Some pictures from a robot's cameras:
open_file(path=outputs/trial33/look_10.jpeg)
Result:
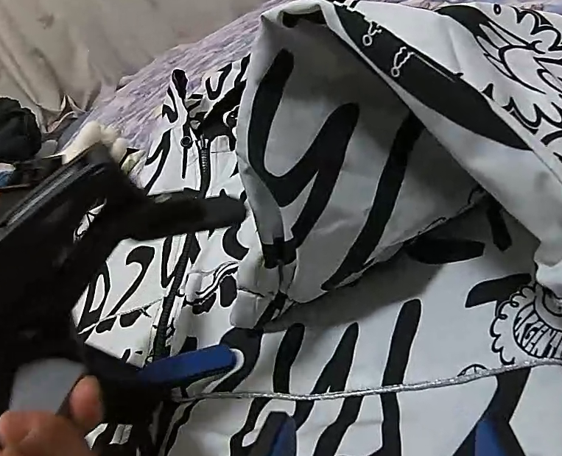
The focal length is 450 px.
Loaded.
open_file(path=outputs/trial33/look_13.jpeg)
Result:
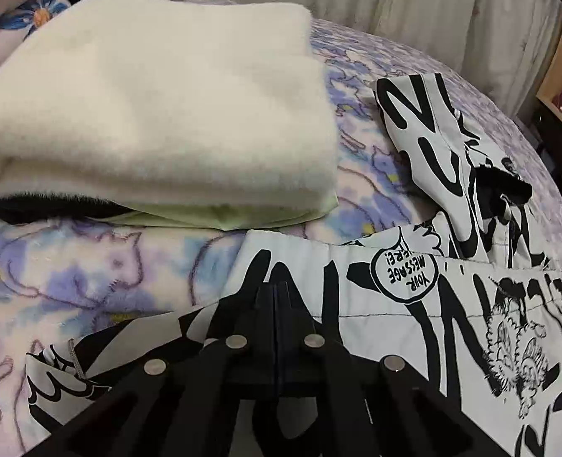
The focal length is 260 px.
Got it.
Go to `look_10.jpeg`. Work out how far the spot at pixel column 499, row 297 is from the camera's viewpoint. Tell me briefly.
I'd estimate 18.5 centimeters.
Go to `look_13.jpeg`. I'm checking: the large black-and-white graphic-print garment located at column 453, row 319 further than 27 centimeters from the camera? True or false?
false
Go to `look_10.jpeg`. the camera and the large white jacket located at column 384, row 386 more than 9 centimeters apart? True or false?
true
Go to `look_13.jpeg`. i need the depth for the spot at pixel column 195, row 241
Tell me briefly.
The spot at pixel column 195, row 241 sits about 14.6 centimeters away.
